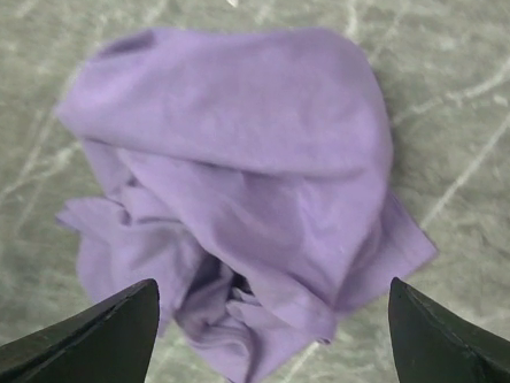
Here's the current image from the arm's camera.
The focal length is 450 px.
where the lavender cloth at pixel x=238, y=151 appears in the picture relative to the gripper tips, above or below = above
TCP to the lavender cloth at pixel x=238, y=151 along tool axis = 111mm
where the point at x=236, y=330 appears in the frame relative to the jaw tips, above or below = below
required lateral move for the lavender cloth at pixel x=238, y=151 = left
